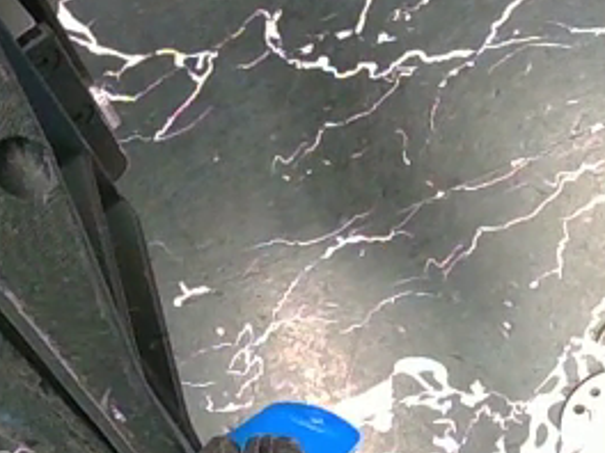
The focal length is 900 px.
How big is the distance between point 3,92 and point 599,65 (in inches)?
9.96

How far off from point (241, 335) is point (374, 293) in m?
0.056

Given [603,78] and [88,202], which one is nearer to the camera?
[88,202]

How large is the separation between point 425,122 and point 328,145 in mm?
37

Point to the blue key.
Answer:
(296, 433)

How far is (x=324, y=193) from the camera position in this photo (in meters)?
0.351

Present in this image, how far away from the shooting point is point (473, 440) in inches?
13.19

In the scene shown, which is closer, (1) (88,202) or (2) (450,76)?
(1) (88,202)

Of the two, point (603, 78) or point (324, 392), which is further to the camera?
point (324, 392)

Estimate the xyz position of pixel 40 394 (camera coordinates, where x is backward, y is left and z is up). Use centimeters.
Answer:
(-13.9, 4.1, -2.6)

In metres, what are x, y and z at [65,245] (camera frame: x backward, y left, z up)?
(-0.136, 0.036, -0.003)

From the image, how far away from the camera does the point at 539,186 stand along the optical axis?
331 millimetres

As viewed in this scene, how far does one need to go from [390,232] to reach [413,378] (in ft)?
0.185

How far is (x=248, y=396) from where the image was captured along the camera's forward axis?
0.357 m

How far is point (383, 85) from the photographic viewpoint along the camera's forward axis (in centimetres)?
34.6

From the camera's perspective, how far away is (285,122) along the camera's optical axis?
1.163 feet

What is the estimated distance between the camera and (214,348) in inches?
14.19

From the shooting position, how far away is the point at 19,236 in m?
0.132
